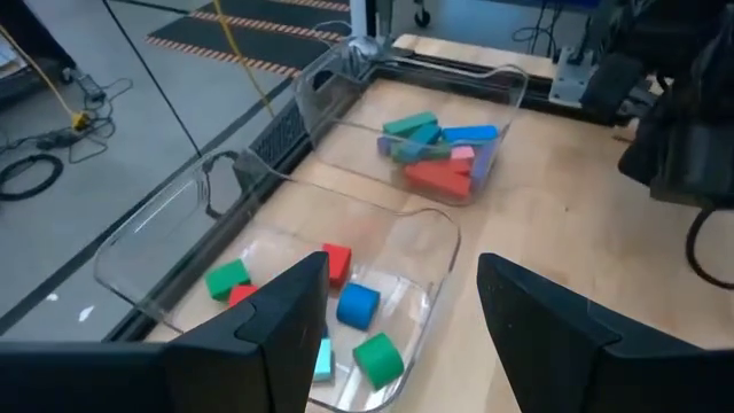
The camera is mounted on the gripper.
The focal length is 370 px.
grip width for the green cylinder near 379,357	32 millimetres
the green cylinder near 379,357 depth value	299 millimetres
